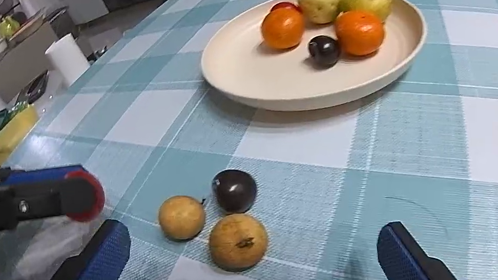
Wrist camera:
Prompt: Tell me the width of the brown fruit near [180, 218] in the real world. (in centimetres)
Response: 2.7cm.

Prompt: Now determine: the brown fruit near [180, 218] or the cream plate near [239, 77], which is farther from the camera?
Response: The cream plate.

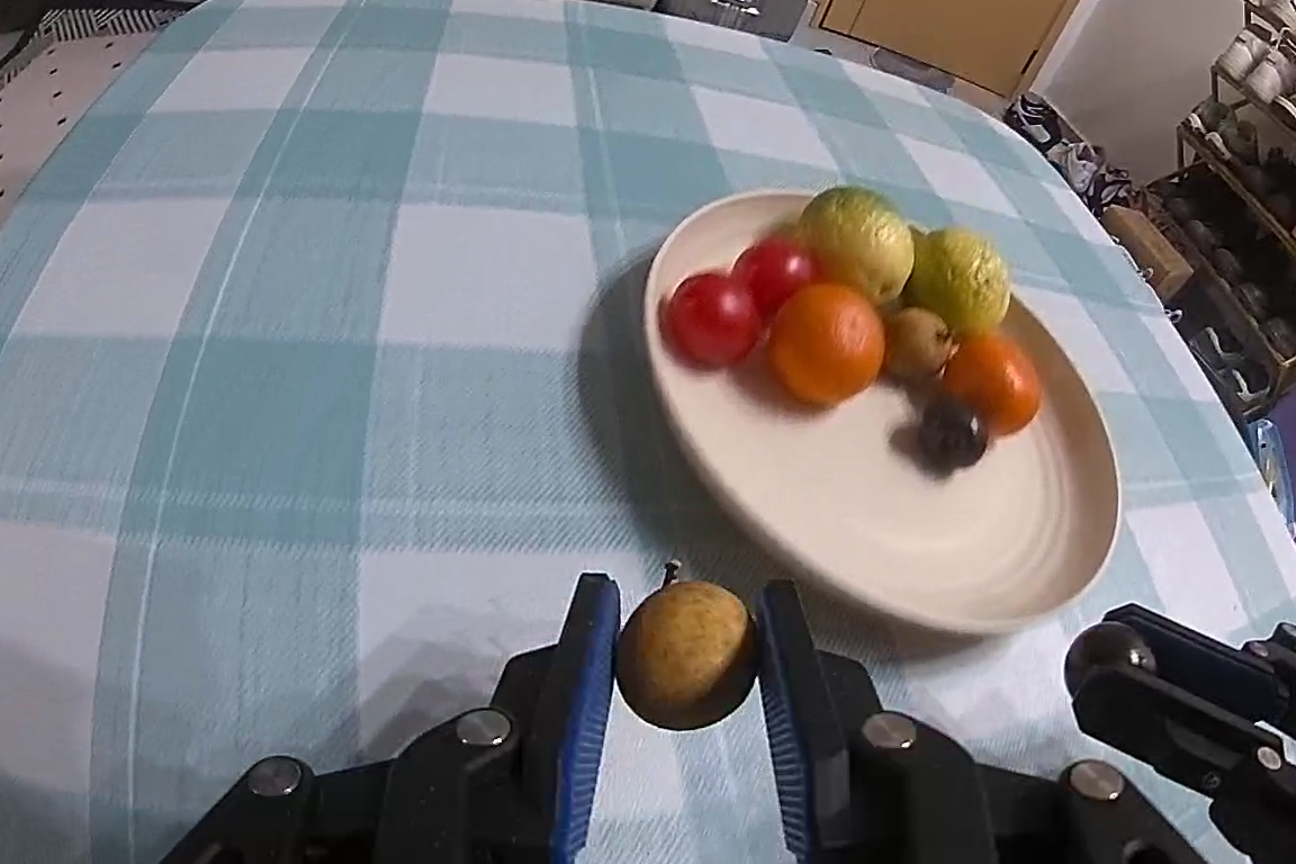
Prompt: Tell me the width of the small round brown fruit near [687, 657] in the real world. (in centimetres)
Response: 2.4cm.

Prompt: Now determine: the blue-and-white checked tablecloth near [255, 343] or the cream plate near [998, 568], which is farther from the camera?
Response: The cream plate.

